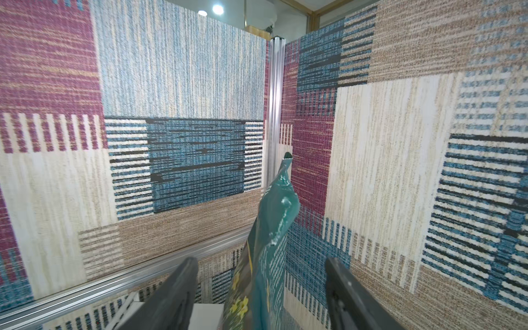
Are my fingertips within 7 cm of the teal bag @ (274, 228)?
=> yes
